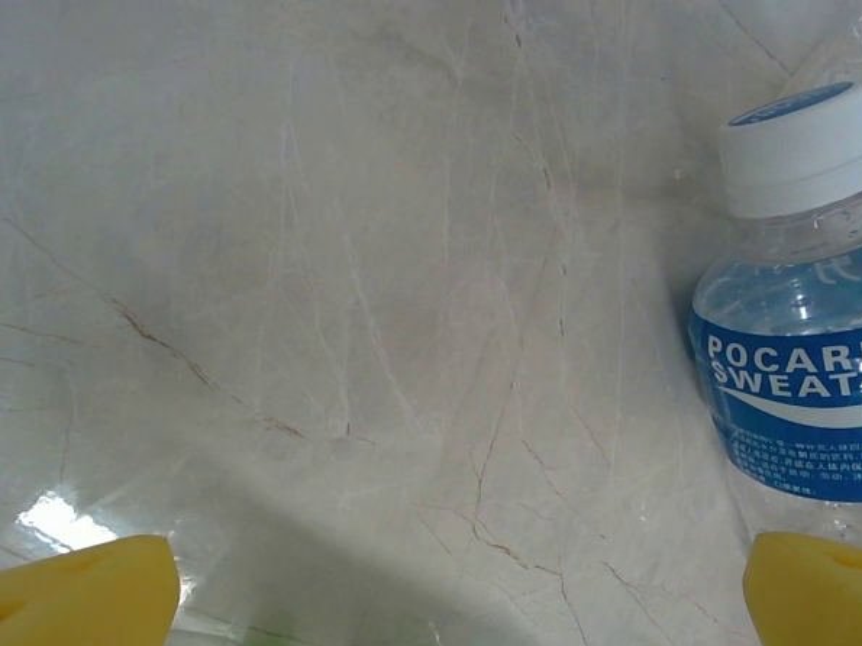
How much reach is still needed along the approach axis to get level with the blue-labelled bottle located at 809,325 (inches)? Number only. 1.7
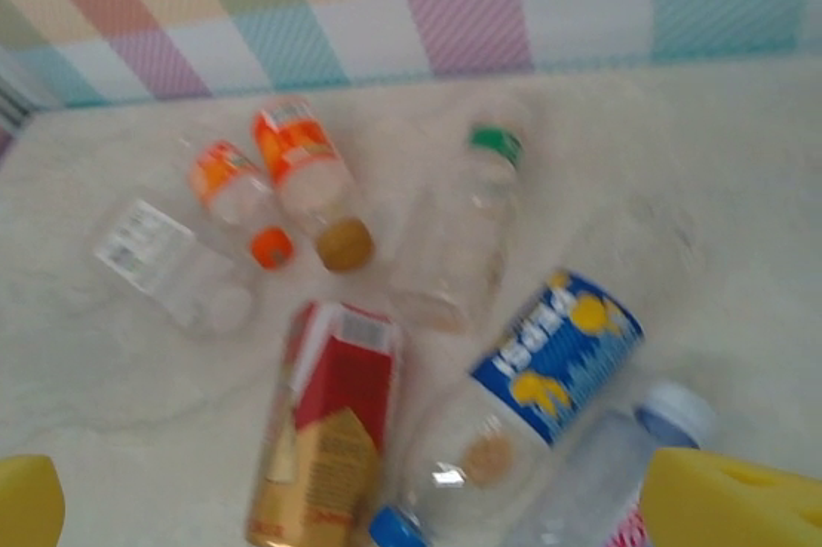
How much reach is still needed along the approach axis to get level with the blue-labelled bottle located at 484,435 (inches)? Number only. 6.3
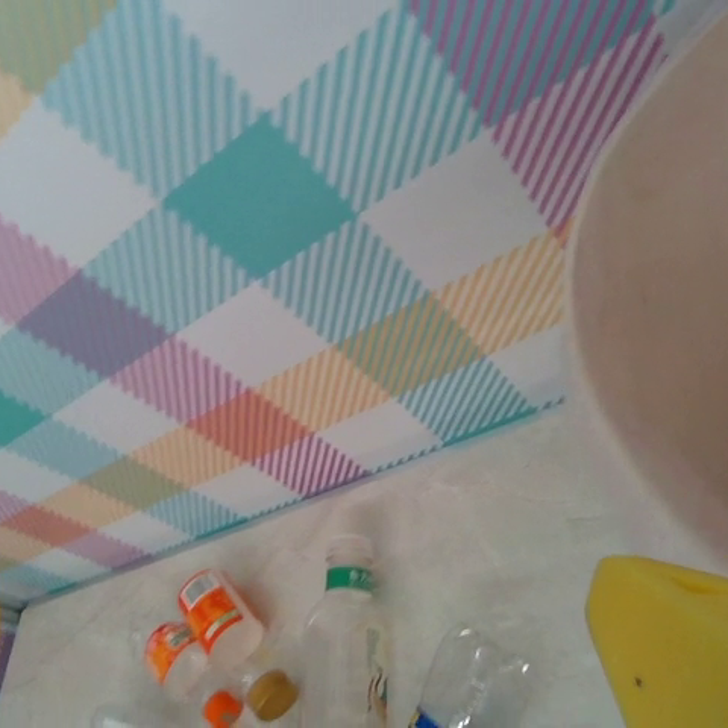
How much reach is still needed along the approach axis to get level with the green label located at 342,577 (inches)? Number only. 11.8
